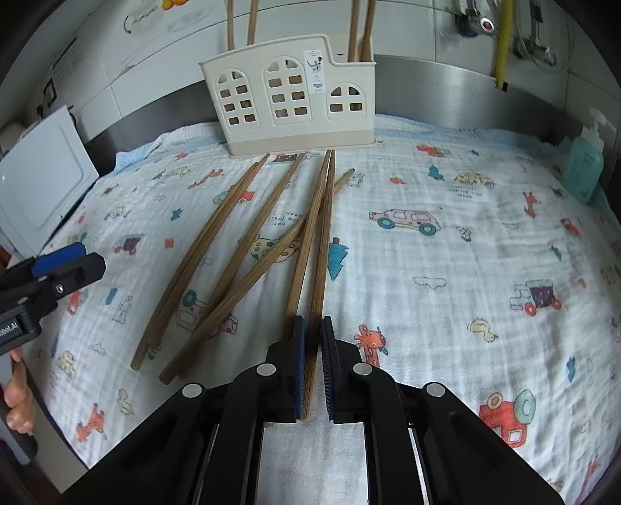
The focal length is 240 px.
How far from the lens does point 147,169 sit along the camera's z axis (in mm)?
337

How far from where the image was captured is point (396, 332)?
0.121 meters

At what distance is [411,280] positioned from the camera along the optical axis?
139 mm

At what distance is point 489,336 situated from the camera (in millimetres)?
106

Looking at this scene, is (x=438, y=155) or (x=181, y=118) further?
(x=181, y=118)

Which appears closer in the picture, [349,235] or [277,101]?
[349,235]

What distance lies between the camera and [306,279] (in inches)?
5.88

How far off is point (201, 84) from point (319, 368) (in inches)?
18.01

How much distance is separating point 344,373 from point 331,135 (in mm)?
254

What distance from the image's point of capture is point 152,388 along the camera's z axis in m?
0.111

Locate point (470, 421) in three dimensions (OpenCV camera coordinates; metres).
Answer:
(0.047, 0.046, 0.046)

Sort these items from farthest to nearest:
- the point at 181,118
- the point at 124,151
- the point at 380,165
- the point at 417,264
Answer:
the point at 124,151 > the point at 181,118 > the point at 380,165 > the point at 417,264

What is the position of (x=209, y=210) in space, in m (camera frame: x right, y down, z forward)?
(-0.097, -0.052, 0.213)

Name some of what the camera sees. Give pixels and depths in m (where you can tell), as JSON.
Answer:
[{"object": "cream utensil holder", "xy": [291, 97], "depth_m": 0.212}, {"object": "white board", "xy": [43, 179]}, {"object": "teal soap bottle", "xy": [584, 167]}]

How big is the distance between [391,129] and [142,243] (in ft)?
1.138

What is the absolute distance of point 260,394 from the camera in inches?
2.62

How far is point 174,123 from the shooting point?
36.0cm

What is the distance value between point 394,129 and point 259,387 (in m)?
0.353
